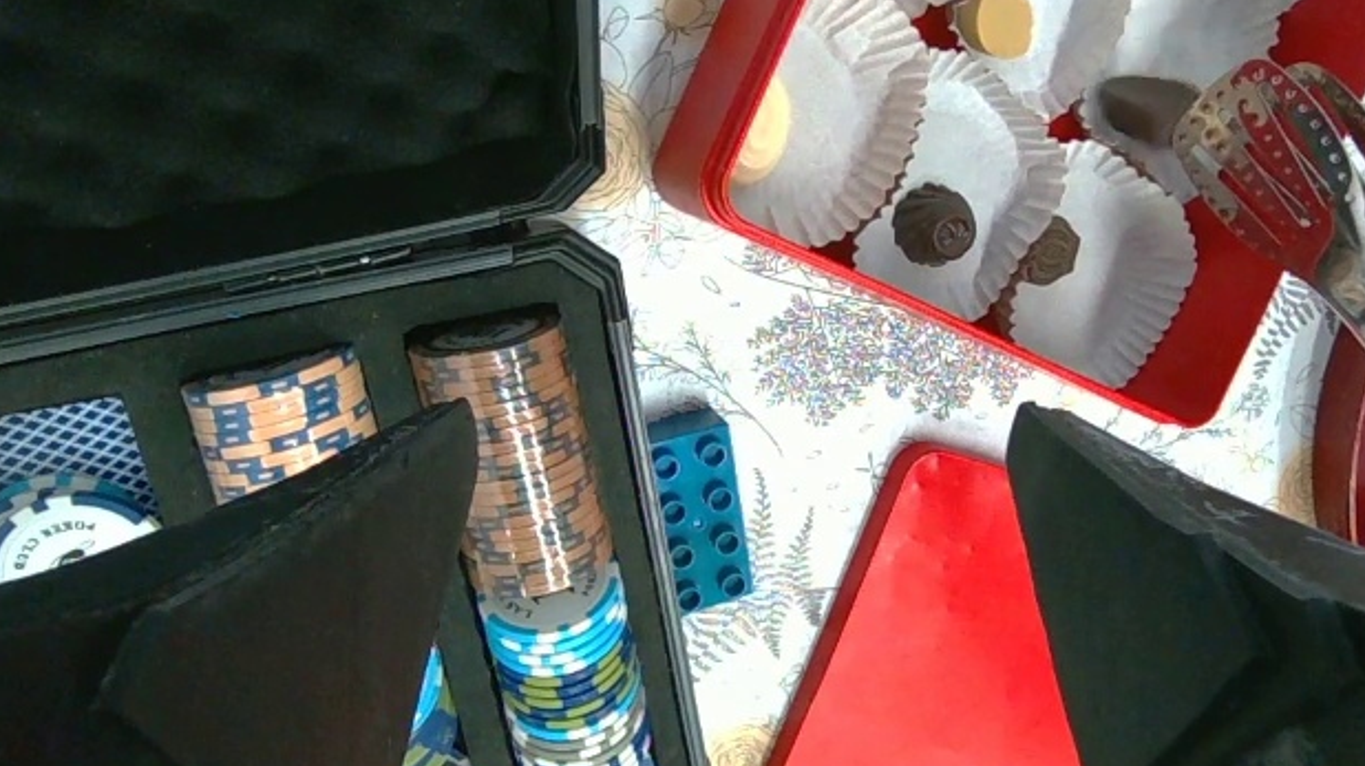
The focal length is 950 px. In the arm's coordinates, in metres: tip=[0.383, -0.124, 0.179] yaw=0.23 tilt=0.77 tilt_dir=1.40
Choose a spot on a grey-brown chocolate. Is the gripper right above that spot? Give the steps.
Grey-brown chocolate: pixel (930, 221)
Going straight down, the gripper lands at: (597, 310)
Gap right in the picture ≈ 0.124 m
Gap up in the picture ≈ 0.017 m
Picture right, in the arm's axes = (cos(yaw), sin(yaw)) = (cos(0.23), sin(0.23)) = (0.974, 0.228)
Picture up, in the arm's axes = (-sin(yaw), cos(yaw)) = (-0.228, 0.974)
Move = gap right · picture right + gap up · picture up = 0.124 · (0.974, 0.228) + 0.017 · (-0.228, 0.974) = (0.117, 0.045) m
New position = tip + move = (0.383, -0.124) + (0.117, 0.045) = (0.500, -0.079) m
Distance to move = √(0.117² + 0.045²) = 0.125 m
Lined up (within 0.02 m)? 0.125 ≥ 0.02, so no
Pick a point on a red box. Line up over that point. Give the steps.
Red box: pixel (1231, 290)
Going straight down, the gripper lands at: (597, 310)
Gap right in the picture ≈ 0.227 m
Gap up in the picture ≈ -0.007 m, ignoring height (the point only appears above the landing spot because of the viewpoint)
Picture right, in the arm's axes = (cos(yaw), sin(yaw)) = (cos(0.23), sin(0.23)) = (0.974, 0.228)
Picture up, in the arm's axes = (-sin(yaw), cos(yaw)) = (-0.228, 0.974)
Move = gap right · picture right + gap up · picture up = 0.227 · (0.974, 0.228) + (-0.007) · (-0.228, 0.974) = (0.223, 0.045) m
New position = tip + move = (0.383, -0.124) + (0.223, 0.045) = (0.606, -0.079) m
Distance to move = √(0.223² + 0.045²) = 0.227 m
Already lined up (within 0.02 m)? 0.227 ≥ 0.02, so no
